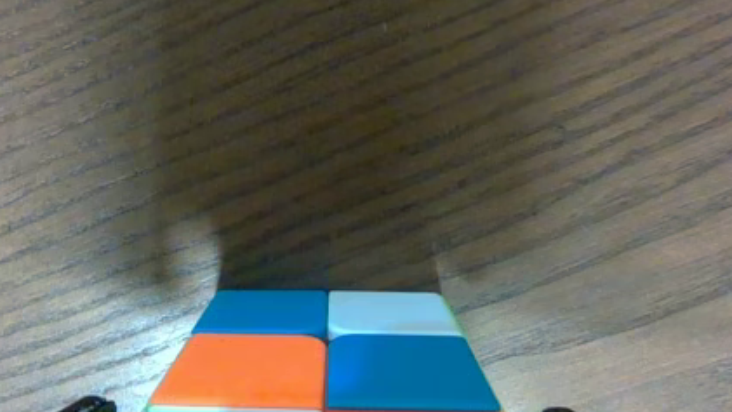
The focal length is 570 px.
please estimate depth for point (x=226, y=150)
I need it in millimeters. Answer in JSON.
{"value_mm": 117}
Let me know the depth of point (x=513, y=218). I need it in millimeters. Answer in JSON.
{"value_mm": 123}
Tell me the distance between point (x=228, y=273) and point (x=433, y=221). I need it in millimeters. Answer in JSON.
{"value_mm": 46}
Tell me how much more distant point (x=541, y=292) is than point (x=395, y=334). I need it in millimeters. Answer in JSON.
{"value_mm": 30}
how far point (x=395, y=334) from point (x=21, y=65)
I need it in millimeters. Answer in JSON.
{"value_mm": 93}
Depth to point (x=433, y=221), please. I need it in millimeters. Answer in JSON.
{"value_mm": 122}
